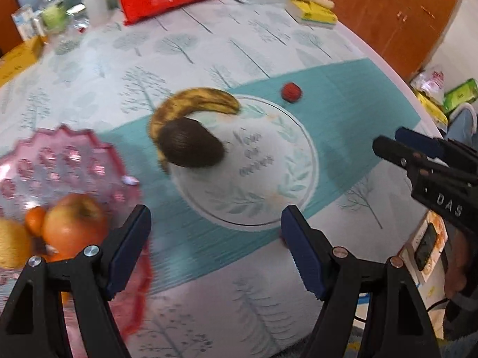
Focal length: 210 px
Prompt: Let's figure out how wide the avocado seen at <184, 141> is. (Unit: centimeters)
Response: 7.0 cm.

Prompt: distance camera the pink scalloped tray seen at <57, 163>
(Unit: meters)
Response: 0.219 m.

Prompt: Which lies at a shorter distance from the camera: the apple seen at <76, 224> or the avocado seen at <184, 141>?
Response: The apple.

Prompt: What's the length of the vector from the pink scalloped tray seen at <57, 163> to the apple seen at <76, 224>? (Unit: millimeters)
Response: 113 mm.

